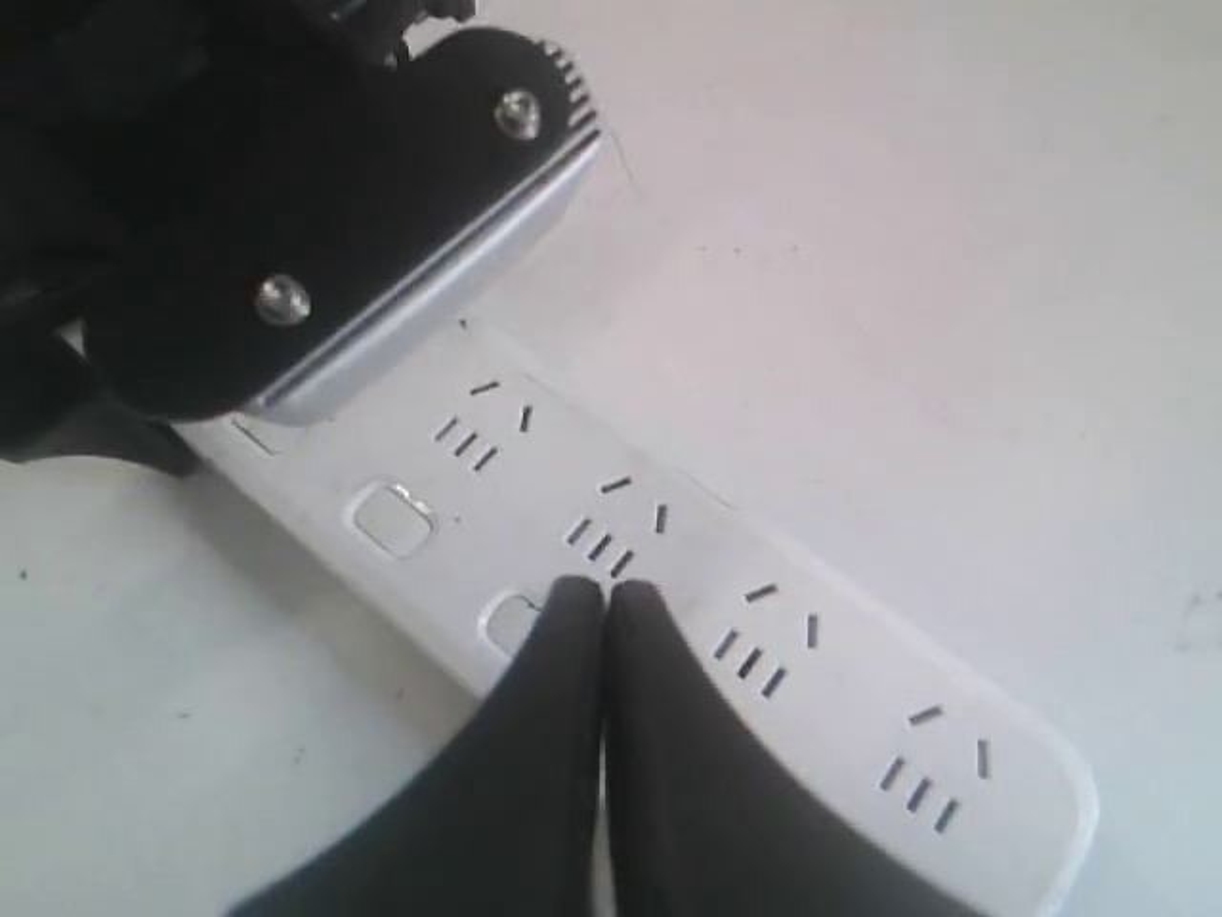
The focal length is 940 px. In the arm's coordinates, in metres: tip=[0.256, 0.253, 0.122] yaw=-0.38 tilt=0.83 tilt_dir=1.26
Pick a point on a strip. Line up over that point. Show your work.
Strip: pixel (841, 669)
Going straight down, the gripper lands at: (628, 768)
Error right in the image ≈ 0.047 m
Error up in the image ≈ 0.018 m
Image right, in the arm's axes = (cos(yaw), sin(yaw)) = (cos(-0.38), sin(-0.38)) = (0.929, -0.371)
Image up, in the arm's axes = (-sin(yaw), cos(yaw)) = (0.371, 0.929)
Move = error right × image right + error up × image up = 0.047 × (0.929, -0.371) + 0.018 × (0.371, 0.929) = (0.050, -0.001) m
Target = tip + move = (0.256, 0.253) + (0.050, -0.001) = (0.306, 0.252) m
Length of the move = √(0.050² + (-0.001)²) = 0.050 m
Lined up already (within 0.02 m)? 0.050 ≥ 0.02, so no
